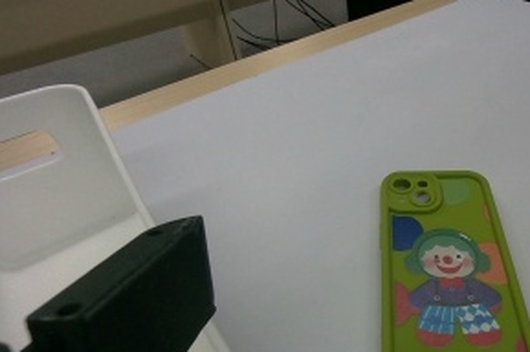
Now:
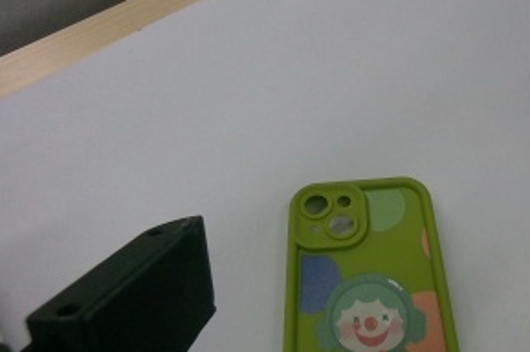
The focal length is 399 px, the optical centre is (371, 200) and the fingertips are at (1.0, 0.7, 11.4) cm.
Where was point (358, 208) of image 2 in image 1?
[434, 188]
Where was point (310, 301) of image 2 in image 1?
[400, 244]
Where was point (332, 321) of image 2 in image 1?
[418, 257]
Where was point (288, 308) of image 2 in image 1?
[384, 247]
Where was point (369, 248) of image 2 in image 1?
[444, 213]
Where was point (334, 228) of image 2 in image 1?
[416, 199]
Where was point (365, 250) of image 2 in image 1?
[441, 214]
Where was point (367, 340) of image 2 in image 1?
[445, 269]
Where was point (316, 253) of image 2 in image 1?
[403, 215]
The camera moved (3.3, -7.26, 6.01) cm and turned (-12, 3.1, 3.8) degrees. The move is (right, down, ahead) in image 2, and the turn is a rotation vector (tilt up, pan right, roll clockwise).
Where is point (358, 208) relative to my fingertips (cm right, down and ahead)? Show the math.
Match in image 1: (434, 188)
Lens distortion: small
Without the rotation = (434, 188) rotated by (12, -3.1, -3.8) degrees = (410, 99)
Shift in y = 99 − 208 = -109 px
Pixels from centre = 99 − 200 = -101 px
Depth = (focal length × move down − pixels from centre × move ahead) ÷ shift = (399 × (-7.26) − (-101) × 6.01) ÷ (-109) = (-2896.74 − (-607.01)) ÷ (-109) = -2289.73 ÷ (-109) = 21.0 cm
Right of the camera = (x − centre x) × depth ÷ focal length = (358 − 371) × 21.0 ÷ 399 = -0.7 cm
Down from the camera = (y − centre y) × depth ÷ focal length = (208 − 200) × 21.0 ÷ 399 = 0.4 cm
From the fingertips = (right, down, depth) − fingertips = (-0.7, 0.4, 21.0) − (1.0, 0.7, 11.4) = (-1.7, -0.3, 9.6) cm
Between the fingers? no
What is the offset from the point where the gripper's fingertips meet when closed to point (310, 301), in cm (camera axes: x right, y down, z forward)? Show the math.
Match in image 1: (400, 244)
Lens distortion: small
Without the rotation = (400, 244) rotated by (12, -3.1, -3.8) degrees = (378, 159)
Shift in y = 159 − 301 = -142 px
Pixels from centre = 159 − 200 = -41 px
Depth = (focal length × move down − pixels from centre × move ahead) ÷ shift = (399 × (-7.26) − (-41) × 6.01) ÷ (-142) = (-2896.74 − (-246.41)) ÷ (-142) = -2650.33 ÷ (-142) = 18.7 cm
Right of the camera = (x − centre x) × depth ÷ focal length = (310 − 371) × 18.7 ÷ 399 = -2.9 cm
Down from the camera = (y − centre y) × depth ÷ focal length = (301 − 200) × 18.7 ÷ 399 = 4.7 cm
From the fingertips = (right, down, depth) − fingertips = (-2.9, 4.7, 18.7) − (1.0, 0.7, 11.4) = (-3.9, 4.0, 7.3) cm
Between the fingers? no
